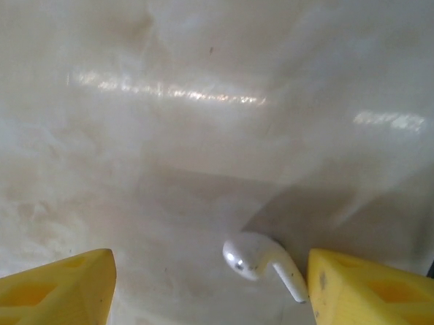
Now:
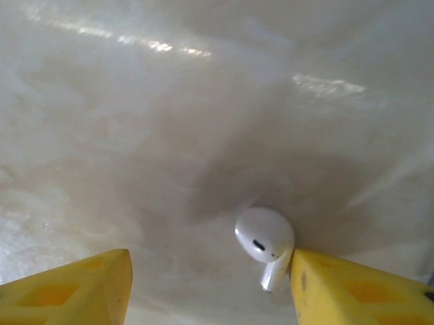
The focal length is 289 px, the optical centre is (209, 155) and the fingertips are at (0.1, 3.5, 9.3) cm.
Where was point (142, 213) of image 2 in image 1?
[143, 240]
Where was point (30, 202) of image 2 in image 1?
[60, 231]
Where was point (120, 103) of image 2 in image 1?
[121, 148]
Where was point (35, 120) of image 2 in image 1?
[62, 164]
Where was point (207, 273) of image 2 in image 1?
[203, 296]
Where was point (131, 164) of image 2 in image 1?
[132, 197]
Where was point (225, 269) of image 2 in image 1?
[218, 292]
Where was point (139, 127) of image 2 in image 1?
[136, 166]
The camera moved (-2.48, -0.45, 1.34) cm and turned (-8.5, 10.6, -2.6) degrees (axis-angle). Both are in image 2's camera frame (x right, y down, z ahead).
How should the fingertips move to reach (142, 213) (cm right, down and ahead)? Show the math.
Same point in image 1: (143, 240)
Lens distortion: small
With the camera's turn undone = (143, 240) rotated by (8.5, -10.6, 2.6) degrees = (84, 194)
Parallax in x = 84 - 142 = -58 px
Pixels from centre = 84 - 209 = -125 px
Depth = (focal length * move right - pixels from centre * move ahead) / parallax = (289 * (-2.48) - (-125) * 1.34) / (-58) = (-716.72 - (-167.5)) / (-58) = -549.22 / (-58) = 9.5 cm
Right of the camera = (x - centre x) * depth / focal length = (142 - 209) * 9.5 / 289 = -2.2 cm
Down from the camera = (y - centre y) * depth / focal length = (213 - 155) * 9.5 / 289 = 1.9 cm
From the fingertips = (right, down, depth) - fingertips = (-2.2, 1.9, 9.5) - (0.1, 3.5, 9.3) = (-2.3, -1.6, 0.2) cm
Between the fingers? maybe
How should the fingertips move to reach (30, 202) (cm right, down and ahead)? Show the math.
Same point in image 1: (60, 231)
Lens distortion: small
With the camera's turn undone = (60, 231) rotated by (8.5, -10.6, 2.6) degrees = (-13, 184)
Parallax in x = -13 - 30 = -43 px
Pixels from centre = -13 - 209 = -222 px
Depth = (focal length * move right - pixels from centre * move ahead) / parallax = (289 * (-2.48) - (-222) * 1.34) / (-43) = (-716.72 - (-297.48)) / (-43) = -419.24 / (-43) = 9.7 cm
Right of the camera = (x - centre x) * depth / focal length = (30 - 209) * 9.7 / 289 = -6.0 cm
Down from the camera = (y - centre y) * depth / focal length = (202 - 155) * 9.7 / 289 = 1.6 cm
From the fingertips = (right, down, depth) - fingertips = (-6.0, 1.6, 9.7) - (0.1, 3.5, 9.3) = (-6.1, -1.9, 0.4) cm
Between the fingers? no
